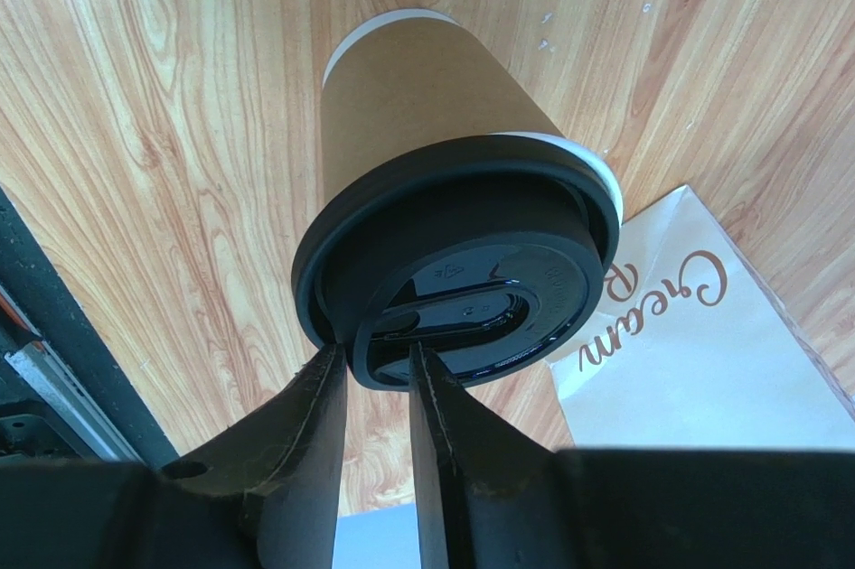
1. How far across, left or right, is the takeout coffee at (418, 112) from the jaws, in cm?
1.0 cm to the right
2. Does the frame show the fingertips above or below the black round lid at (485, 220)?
below
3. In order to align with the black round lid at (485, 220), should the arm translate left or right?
right
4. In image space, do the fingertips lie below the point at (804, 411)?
no
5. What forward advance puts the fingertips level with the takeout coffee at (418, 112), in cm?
4.5 cm
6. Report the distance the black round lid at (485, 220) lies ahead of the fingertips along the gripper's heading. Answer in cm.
1.1 cm
